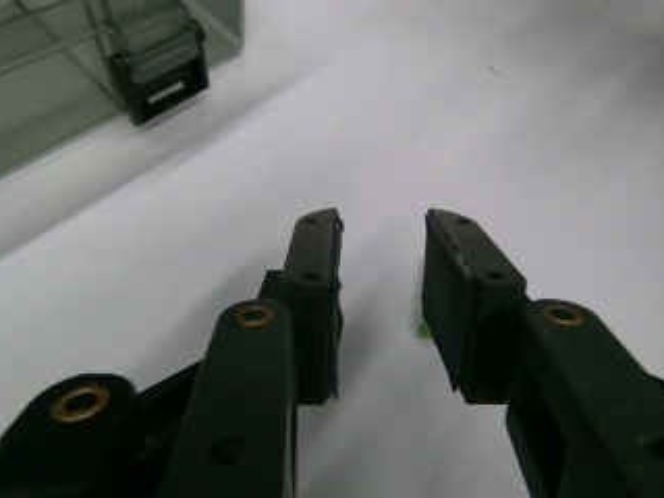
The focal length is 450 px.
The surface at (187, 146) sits 14 cm from the camera.
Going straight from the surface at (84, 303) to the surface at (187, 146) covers 6 cm.
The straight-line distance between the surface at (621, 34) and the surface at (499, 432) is 21 cm.
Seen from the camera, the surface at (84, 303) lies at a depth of 12 cm.
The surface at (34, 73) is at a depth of 11 cm.
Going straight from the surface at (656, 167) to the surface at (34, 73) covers 22 cm.
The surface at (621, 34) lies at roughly 21 cm from the camera.
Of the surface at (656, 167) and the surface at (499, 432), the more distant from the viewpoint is the surface at (656, 167).
